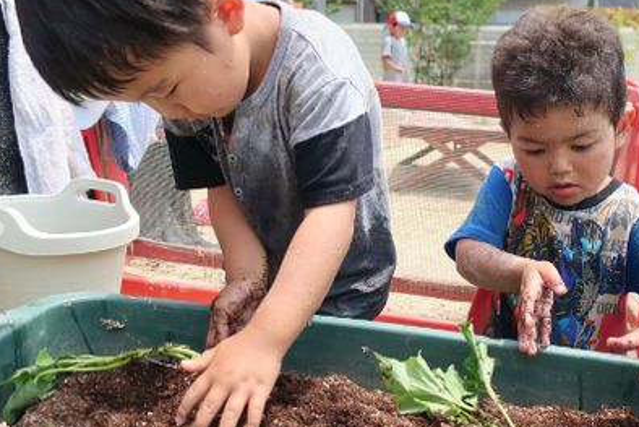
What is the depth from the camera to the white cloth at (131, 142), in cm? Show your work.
Opposite edges: (128, 102), (129, 174)
True span across the view ≈ 30.2 cm
Span in pixels = √((129 − 128)² + (174 − 102)²) = 72 px
Focal length ≈ 620 px
Distance from the camera = focal length × true span ÷ span in pixels = 620 × 30.2 ÷ 72 = 260.1 cm
